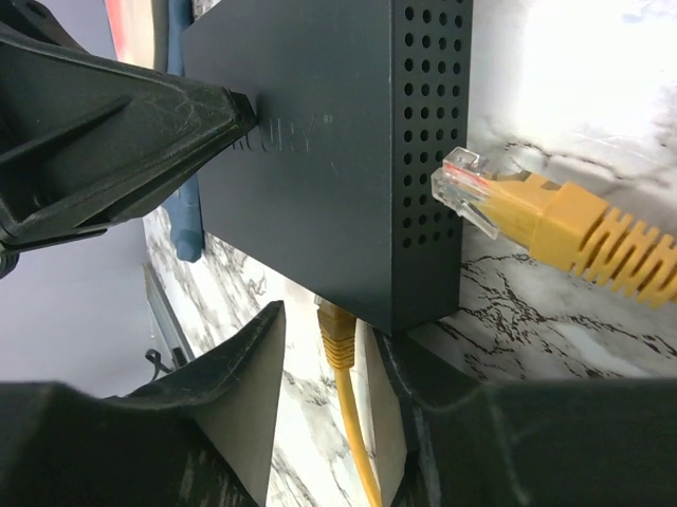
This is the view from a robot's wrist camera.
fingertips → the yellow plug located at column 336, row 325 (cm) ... 0.8
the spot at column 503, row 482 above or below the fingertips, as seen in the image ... below
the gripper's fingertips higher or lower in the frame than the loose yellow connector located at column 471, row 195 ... lower
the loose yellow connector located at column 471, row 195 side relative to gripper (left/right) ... right
